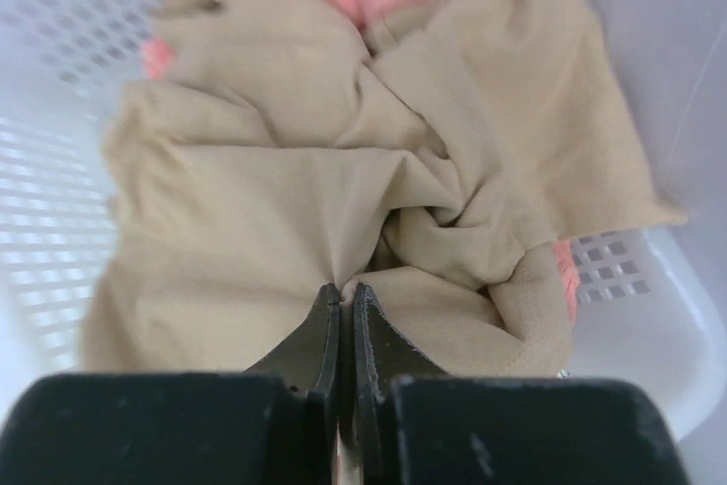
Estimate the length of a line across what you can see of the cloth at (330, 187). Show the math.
Real size: about 23.5 cm
Endpoints: (117, 187), (652, 187)
Size in pixels = 652 - 117 = 535 px
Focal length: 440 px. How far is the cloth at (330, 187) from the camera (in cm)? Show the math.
Depth = focal length * real size / size in pixels = 440 * 23.5 / 535 = 19.3 cm
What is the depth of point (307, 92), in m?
0.19
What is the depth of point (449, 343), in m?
0.17
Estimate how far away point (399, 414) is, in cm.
3.3
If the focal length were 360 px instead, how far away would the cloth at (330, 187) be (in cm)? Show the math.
Depth = focal length * real size / size in pixels = 360 * 23.5 / 535 = 15.8 cm
